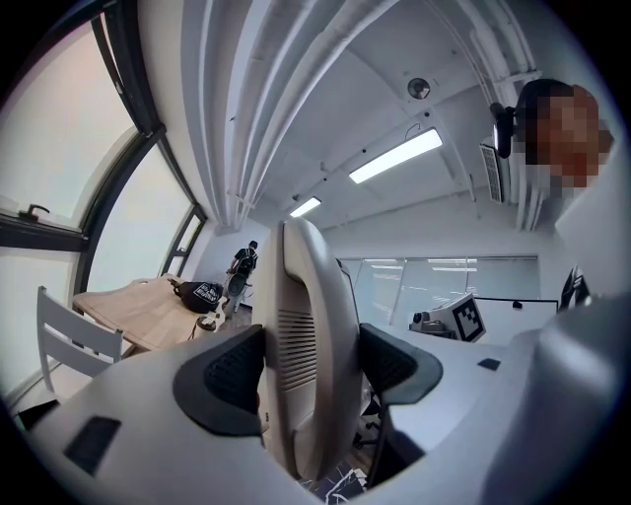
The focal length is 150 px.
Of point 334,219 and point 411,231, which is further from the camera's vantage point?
point 334,219

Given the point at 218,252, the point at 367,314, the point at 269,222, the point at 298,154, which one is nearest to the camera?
the point at 298,154

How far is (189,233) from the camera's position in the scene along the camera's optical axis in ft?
7.809

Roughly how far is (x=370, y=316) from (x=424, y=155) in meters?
2.928

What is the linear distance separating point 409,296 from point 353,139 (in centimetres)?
267.1

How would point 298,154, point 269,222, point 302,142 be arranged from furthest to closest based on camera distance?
point 269,222
point 298,154
point 302,142

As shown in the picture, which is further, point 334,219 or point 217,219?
point 334,219

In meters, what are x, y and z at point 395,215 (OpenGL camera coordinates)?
(1.903, 0.876, -3.139)

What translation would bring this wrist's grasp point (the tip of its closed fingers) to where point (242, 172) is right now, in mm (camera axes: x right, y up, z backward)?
(-718, 861, -1180)

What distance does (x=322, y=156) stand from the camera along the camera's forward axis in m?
2.313

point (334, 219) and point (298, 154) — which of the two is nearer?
point (298, 154)

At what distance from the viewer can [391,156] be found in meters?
1.369

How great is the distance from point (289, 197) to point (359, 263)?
100.29 inches

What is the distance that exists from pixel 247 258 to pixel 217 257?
1660 mm

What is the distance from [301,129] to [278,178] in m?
1.476

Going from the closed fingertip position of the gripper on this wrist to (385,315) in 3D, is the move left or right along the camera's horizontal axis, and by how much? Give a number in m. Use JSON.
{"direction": "right", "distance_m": 1.303}

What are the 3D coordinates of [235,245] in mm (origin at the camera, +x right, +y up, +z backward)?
(-2170, 227, -3842)

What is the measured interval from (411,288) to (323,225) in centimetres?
341.4

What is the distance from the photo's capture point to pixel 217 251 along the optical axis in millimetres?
3576

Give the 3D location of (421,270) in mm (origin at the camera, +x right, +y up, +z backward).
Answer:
(1890, -307, -2271)

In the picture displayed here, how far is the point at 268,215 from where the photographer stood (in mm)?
4355

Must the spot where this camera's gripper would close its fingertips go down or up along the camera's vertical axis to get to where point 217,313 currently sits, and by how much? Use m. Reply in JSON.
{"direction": "down", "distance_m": 0.463}

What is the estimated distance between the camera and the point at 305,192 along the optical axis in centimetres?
351.5

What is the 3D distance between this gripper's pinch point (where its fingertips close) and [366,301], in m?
3.132

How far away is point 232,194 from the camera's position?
1.795m

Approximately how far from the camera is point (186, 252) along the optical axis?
2552 mm

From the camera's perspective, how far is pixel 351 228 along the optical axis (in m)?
4.257
